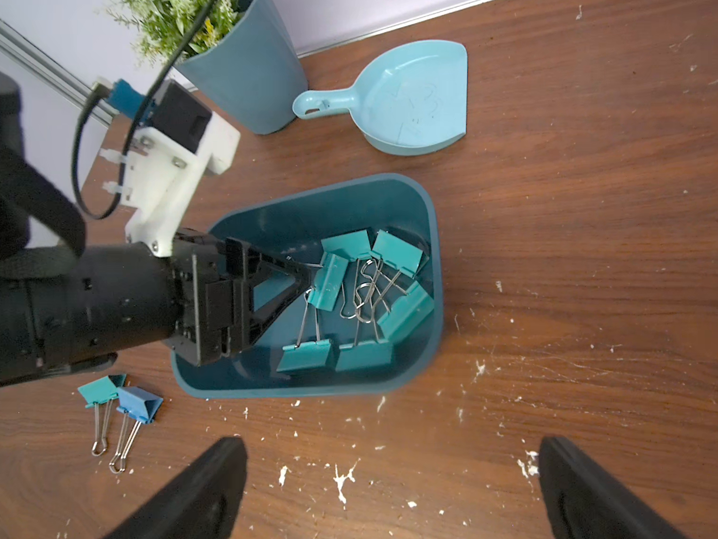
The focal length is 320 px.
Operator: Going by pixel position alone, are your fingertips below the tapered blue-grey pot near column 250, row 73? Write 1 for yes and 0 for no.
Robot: 1.
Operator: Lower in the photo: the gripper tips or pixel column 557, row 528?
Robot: In the photo, pixel column 557, row 528 appears lower than the gripper tips.
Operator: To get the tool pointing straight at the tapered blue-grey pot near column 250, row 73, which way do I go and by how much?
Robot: 144 millimetres to the left and 117 millimetres up should do it.
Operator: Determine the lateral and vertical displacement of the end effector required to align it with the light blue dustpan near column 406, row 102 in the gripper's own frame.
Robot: Move the gripper 36 millimetres to the right and 89 millimetres up.
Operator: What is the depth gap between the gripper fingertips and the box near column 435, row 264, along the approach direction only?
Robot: The box near column 435, row 264 is 147 millimetres ahead.
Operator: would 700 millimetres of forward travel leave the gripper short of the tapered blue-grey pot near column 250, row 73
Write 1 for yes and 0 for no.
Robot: 0
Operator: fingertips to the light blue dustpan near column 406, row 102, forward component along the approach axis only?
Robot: Around 363 millimetres to go.
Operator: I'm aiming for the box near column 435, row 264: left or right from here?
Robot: From what I can see, right.
